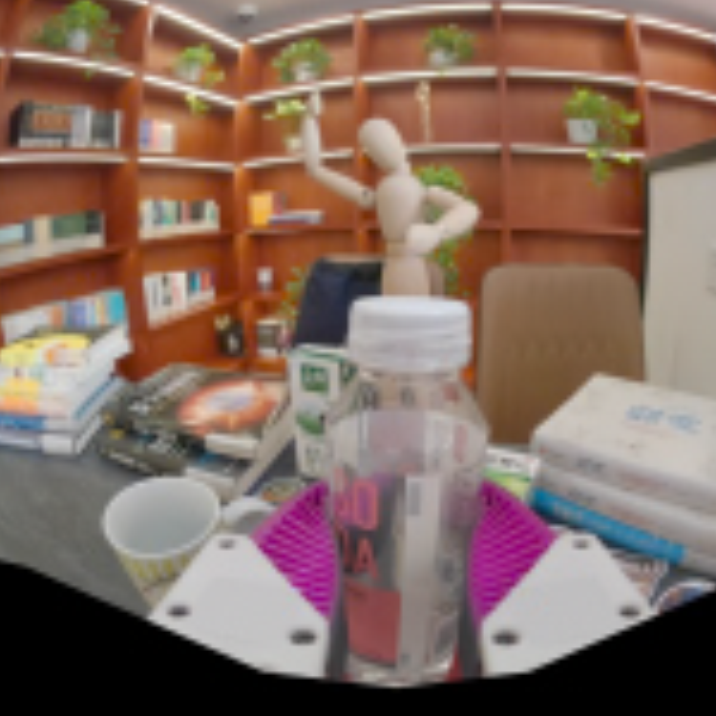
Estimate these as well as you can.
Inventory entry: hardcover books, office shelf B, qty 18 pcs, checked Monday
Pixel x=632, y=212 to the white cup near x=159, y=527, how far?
2.45 m.

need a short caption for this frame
Gripper holding a capped bottle at a cluttered desk in front of bookshelves.

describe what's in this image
A gripper with magenta ribbed fingers holds a clear plastic bottle with a white cap over a desk with books and a mug, with a wooden mannequin, chairs and plant-lined shelves behind.

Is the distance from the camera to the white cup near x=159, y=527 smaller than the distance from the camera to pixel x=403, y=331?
No.

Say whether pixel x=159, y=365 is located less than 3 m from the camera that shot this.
Yes.

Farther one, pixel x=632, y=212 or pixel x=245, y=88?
Pixel x=245, y=88.

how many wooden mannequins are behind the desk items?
There is one wooden mannequin.

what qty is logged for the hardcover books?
18 pcs

